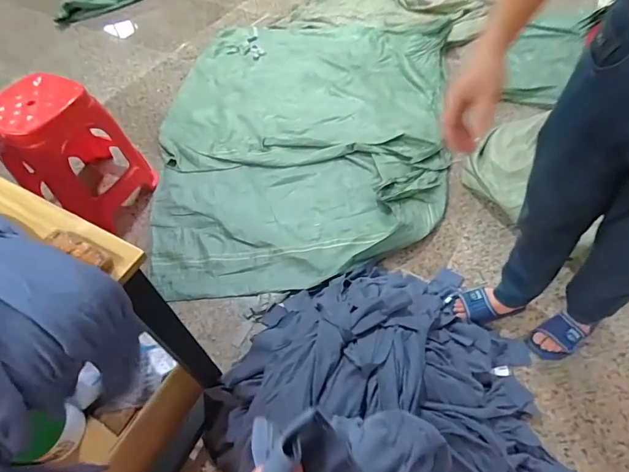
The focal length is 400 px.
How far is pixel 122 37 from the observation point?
2.072 m

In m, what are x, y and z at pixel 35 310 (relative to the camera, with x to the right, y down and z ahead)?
(-0.340, 0.091, 0.492)

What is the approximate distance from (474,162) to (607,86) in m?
0.843

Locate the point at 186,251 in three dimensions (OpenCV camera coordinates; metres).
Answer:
(-0.445, 0.052, 1.399)

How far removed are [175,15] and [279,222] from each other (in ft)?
4.696

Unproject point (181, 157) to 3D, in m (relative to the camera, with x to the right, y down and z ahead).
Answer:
(-0.534, -0.317, 1.623)

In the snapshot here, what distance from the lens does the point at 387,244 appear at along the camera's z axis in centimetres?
130.2

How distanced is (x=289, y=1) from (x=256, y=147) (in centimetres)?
103.5

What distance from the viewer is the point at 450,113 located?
1.894 ft

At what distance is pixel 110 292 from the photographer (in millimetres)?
542

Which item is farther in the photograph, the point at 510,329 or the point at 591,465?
the point at 510,329

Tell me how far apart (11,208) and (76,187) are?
2.415 feet

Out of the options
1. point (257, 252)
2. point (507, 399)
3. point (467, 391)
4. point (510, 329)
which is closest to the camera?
point (467, 391)

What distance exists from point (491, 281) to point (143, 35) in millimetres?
1988

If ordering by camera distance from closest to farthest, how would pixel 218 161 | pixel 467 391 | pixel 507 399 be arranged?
pixel 467 391, pixel 507 399, pixel 218 161

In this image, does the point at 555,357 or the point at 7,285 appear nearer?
the point at 7,285

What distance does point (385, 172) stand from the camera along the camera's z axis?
1522mm

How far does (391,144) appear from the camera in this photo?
1.564 metres

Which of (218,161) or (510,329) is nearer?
(510,329)

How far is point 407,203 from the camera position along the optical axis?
1.426 meters

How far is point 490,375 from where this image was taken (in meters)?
1.097

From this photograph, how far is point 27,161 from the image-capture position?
4.085 ft

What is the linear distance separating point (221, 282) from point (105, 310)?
78.7cm
